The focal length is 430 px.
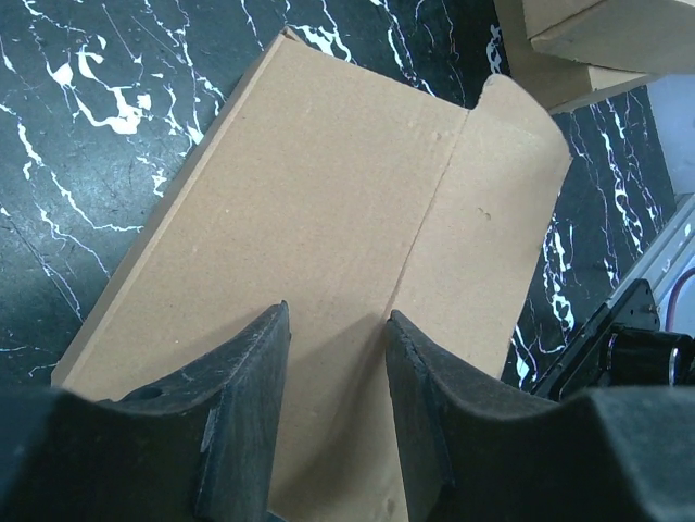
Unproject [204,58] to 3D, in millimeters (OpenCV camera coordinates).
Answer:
(-71, -108, 222)

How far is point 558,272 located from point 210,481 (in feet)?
1.293

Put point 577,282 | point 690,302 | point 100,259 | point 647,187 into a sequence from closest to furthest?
1. point 100,259
2. point 577,282
3. point 647,187
4. point 690,302

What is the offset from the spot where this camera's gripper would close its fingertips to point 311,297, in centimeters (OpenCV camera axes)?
(-0.9, -0.7, 0.7)

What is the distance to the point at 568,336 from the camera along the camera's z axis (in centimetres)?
39.7

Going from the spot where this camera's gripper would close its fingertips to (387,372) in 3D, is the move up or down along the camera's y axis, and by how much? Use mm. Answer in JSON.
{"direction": "down", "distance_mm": 19}

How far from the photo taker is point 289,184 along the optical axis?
16.8 centimetres

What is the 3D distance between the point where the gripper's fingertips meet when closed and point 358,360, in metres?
0.018

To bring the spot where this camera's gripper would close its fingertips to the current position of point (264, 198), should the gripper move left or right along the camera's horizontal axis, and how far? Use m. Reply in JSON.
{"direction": "left", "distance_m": 0.027}

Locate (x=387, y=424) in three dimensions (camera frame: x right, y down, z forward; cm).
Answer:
(1.6, 5.5, 14.6)

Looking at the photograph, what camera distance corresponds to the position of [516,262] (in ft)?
0.534

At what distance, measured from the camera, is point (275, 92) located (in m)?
0.180

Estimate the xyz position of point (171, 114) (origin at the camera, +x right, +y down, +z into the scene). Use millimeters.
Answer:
(-85, -75, 213)

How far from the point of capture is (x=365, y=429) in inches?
5.72

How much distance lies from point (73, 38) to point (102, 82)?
0.021 m

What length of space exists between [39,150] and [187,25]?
3.79 inches

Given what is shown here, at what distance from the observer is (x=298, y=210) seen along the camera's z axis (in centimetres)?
16.5

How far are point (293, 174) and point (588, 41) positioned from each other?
22.4 cm

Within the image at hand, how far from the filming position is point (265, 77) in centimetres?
18.2

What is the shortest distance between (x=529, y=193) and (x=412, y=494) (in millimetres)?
126

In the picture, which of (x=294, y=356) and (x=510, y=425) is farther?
(x=294, y=356)

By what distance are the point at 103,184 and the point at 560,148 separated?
204 millimetres

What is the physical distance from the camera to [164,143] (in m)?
0.211

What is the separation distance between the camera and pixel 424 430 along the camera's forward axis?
7.9 centimetres

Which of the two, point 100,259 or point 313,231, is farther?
point 100,259

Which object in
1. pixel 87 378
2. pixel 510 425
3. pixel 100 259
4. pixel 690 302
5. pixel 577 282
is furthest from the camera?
pixel 690 302

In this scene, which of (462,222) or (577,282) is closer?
(462,222)
